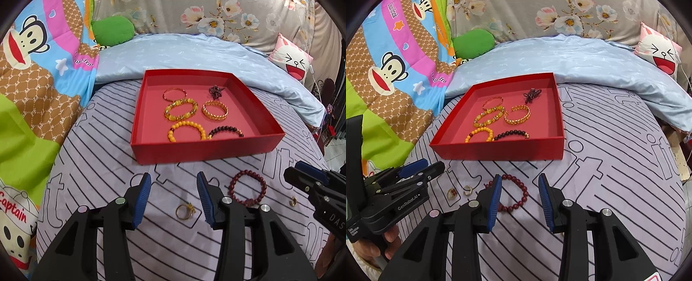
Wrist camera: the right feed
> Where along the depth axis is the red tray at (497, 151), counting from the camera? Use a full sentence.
The camera sees the red tray at (497, 151) at a depth of 19.7 cm.
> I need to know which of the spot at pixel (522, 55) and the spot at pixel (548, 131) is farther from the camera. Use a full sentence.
From the camera's viewpoint, the farther of the spot at pixel (522, 55) and the spot at pixel (548, 131) is the spot at pixel (522, 55).
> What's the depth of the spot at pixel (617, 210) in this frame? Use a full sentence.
The spot at pixel (617, 210) lies at roughly 12.7 cm from the camera.
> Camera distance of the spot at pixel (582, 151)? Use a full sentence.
In this image, the depth of the spot at pixel (582, 151) is roughly 19.8 cm.
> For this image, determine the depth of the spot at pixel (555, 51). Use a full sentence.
Measured from the camera, the spot at pixel (555, 51) is 50.2 cm away.
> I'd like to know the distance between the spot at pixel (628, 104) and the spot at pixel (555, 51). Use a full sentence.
Measured point to point, the spot at pixel (628, 104) and the spot at pixel (555, 51) are 43.9 cm apart.
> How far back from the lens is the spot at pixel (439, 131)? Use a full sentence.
Along the camera's viewing axis, the spot at pixel (439, 131) is 24.4 cm out.
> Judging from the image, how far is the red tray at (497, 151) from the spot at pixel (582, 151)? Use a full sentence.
The straight-line distance between the red tray at (497, 151) and the spot at pixel (582, 151) is 13.3 cm.
